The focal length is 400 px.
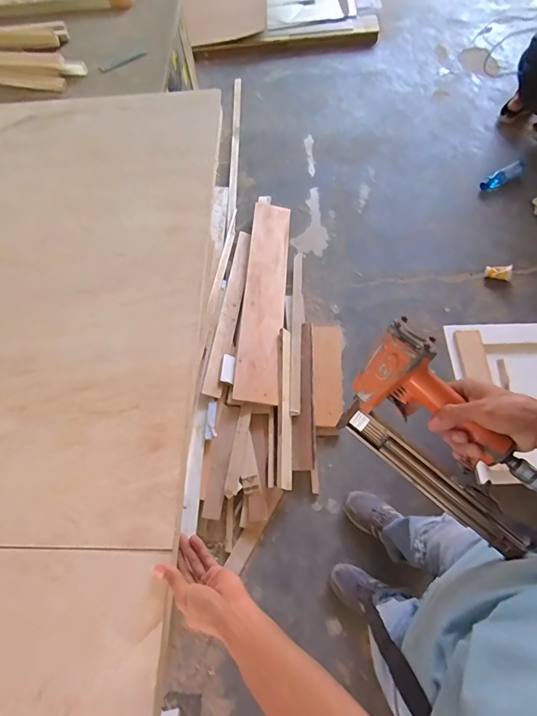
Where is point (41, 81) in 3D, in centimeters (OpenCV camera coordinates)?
(-57.1, -69.8, 101.0)

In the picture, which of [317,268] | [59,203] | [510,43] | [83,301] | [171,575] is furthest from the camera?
[510,43]

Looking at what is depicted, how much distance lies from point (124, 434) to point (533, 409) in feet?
1.81

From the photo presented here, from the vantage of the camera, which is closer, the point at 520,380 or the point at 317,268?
the point at 520,380

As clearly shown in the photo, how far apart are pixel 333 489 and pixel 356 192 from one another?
1294 mm

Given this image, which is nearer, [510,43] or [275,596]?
[275,596]

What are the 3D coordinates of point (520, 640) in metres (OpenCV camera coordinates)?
(0.208, 0.233, 0.330)

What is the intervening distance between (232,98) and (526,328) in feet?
6.06

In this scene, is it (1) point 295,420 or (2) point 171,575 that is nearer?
(2) point 171,575

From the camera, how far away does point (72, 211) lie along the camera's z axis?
2.812 feet

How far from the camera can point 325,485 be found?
131.7cm

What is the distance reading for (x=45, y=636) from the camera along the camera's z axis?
0.52 metres

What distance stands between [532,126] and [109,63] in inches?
68.65

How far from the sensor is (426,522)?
2.705 ft

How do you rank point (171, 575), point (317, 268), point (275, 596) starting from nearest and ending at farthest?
point (171, 575) < point (275, 596) < point (317, 268)

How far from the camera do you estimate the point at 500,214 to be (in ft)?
5.37

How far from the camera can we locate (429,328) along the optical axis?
152.9cm

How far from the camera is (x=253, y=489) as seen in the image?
1280 millimetres

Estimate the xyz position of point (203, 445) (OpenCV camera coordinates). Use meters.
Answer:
(-0.211, 0.284, 1.300)

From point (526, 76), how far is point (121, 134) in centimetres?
170.7

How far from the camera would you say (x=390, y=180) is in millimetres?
1786

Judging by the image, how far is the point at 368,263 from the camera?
1.69m

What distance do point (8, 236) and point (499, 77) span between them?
2415mm
